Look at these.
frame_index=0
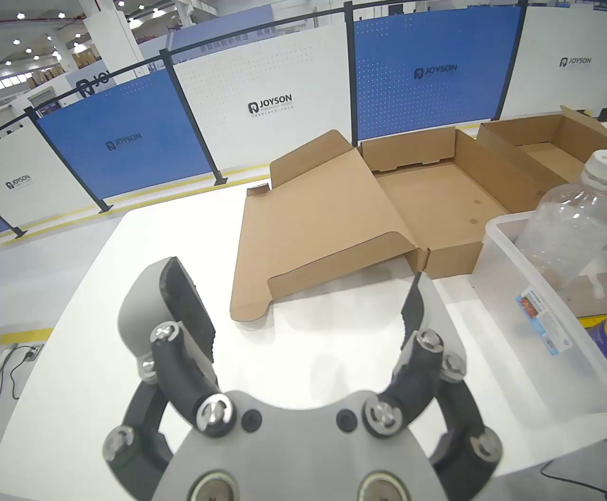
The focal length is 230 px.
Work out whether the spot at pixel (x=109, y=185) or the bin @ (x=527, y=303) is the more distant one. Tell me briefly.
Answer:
That's the spot at pixel (x=109, y=185).
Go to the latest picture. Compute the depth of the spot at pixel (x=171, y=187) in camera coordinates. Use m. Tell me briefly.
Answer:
Looks like 2.57m.
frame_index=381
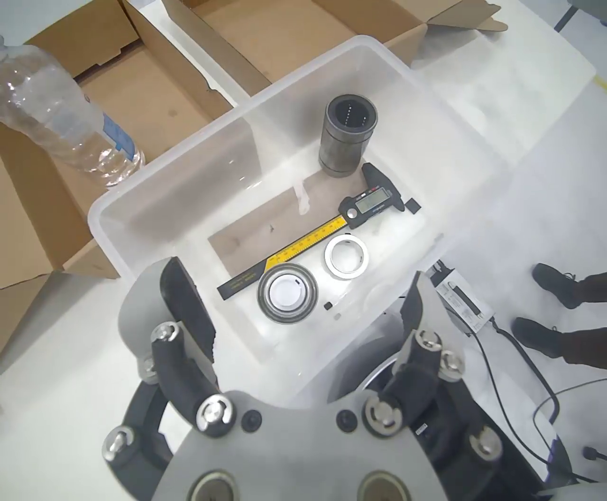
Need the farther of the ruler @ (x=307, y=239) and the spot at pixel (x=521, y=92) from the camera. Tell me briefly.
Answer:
The spot at pixel (x=521, y=92).
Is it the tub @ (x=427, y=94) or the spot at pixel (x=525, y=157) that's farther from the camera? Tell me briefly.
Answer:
The spot at pixel (x=525, y=157), it's more distant.
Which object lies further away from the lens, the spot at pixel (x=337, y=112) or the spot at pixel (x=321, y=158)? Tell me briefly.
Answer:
The spot at pixel (x=321, y=158) is deeper.
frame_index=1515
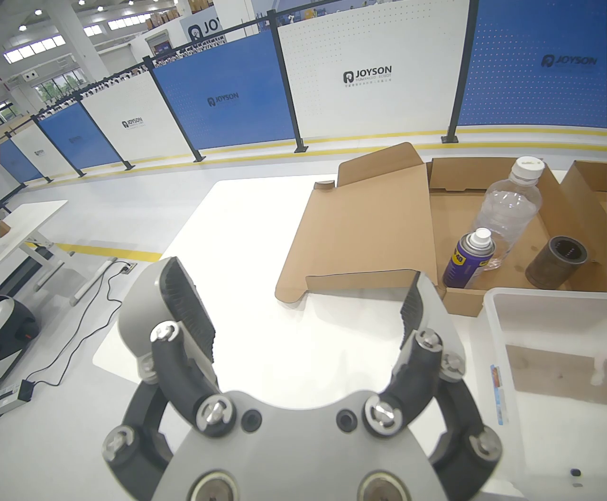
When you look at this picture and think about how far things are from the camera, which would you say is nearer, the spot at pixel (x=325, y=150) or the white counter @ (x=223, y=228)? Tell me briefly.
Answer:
The white counter @ (x=223, y=228) is closest.
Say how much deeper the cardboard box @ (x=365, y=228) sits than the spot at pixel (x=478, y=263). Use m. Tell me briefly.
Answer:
Approximately 0.14m.
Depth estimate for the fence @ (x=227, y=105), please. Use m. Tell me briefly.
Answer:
2.40m.
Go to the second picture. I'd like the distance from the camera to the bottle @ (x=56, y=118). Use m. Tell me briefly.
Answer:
That's 0.16m.
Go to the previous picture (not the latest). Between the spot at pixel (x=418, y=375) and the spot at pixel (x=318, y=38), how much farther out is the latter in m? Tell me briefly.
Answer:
Looks like 0.25m.
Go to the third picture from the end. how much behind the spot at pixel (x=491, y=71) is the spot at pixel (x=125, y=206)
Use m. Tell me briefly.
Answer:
The spot at pixel (x=125, y=206) is 0.65m farther back.
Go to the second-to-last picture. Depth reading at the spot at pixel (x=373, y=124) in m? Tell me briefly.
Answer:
Around 0.21m.
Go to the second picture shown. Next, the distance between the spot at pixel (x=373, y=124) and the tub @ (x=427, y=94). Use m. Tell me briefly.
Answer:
Roughly 0.05m.
